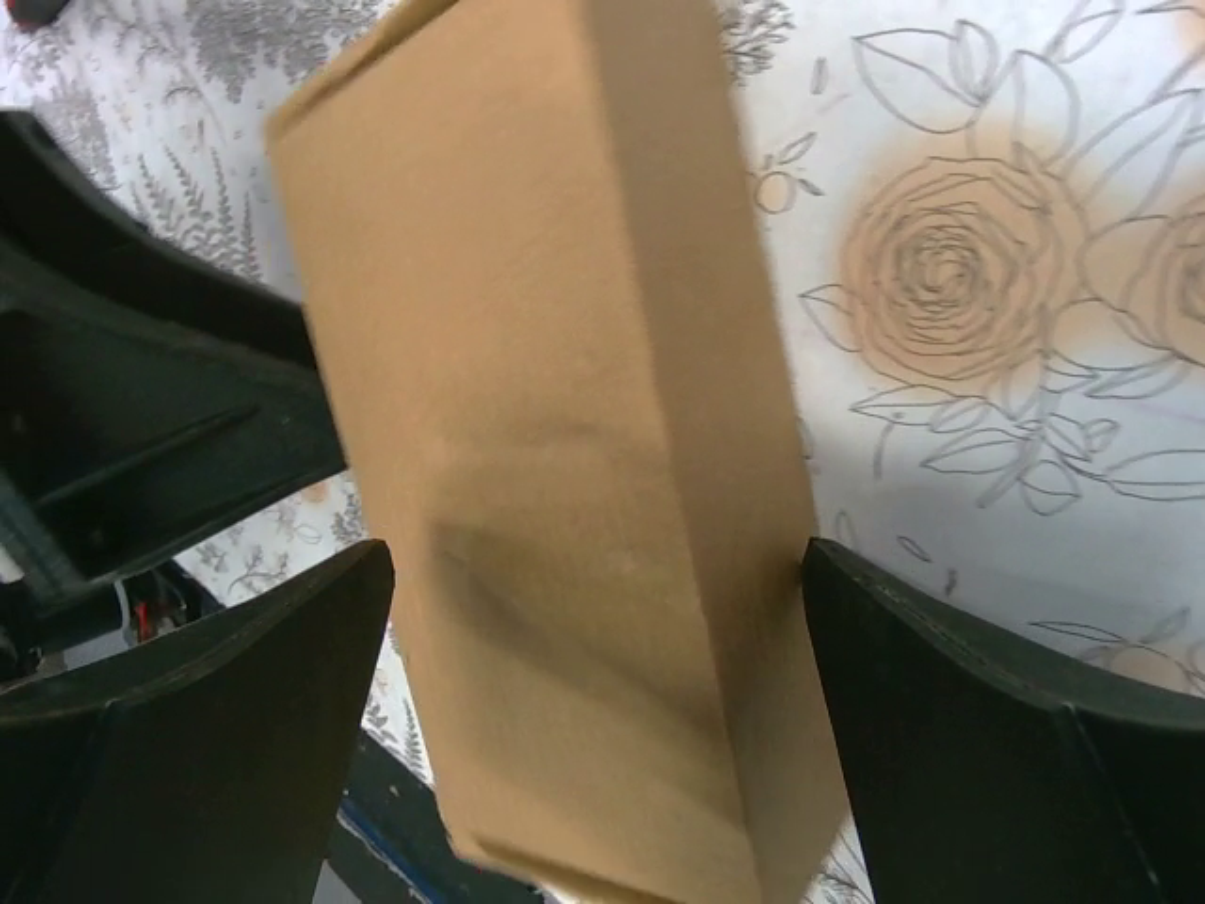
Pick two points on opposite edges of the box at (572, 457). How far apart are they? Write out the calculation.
Real size ~ 9.8 cm
Opposite edges: (364, 500), (794, 412)
Apparent size = sqrt((794 - 364)**2 + (500 - 412)**2) = 439 px
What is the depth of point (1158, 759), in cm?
5.4
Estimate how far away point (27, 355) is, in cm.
15.4
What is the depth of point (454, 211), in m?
0.13
